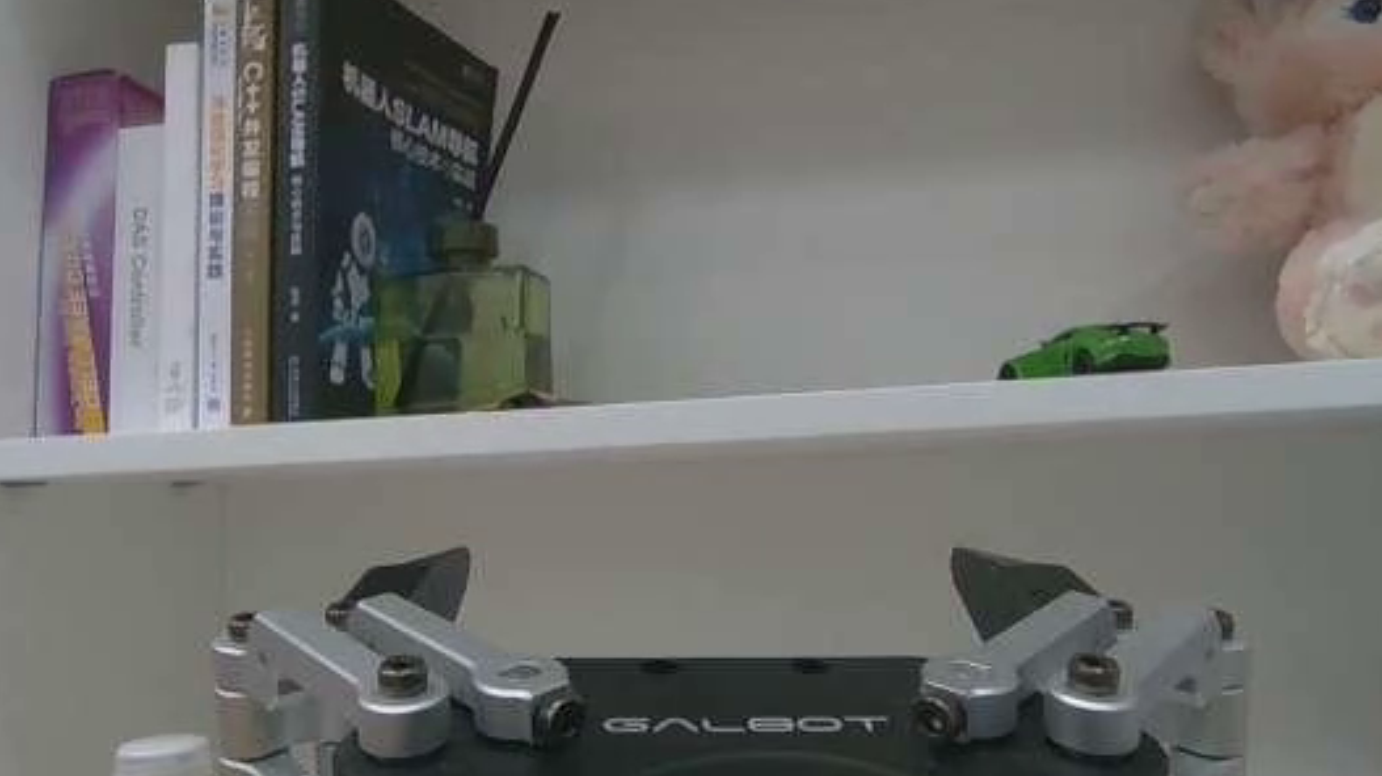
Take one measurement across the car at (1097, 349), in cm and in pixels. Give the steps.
Actual size: about 6.4 cm
Edges: (1019, 355), (1171, 344)
Size in the image = sqrt((1171 - 1019)^2 + (355 - 344)^2) = 152 px
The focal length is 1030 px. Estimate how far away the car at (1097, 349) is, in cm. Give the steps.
Distance = focal length * actual size / size in the image = 1030 * 6.4 / 152 = 43.4 cm
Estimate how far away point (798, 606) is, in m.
0.634
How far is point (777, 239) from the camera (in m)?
0.672
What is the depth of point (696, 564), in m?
0.647
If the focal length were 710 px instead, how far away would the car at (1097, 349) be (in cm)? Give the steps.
Distance = focal length * actual size / size in the image = 710 * 6.4 / 152 = 29.9 cm
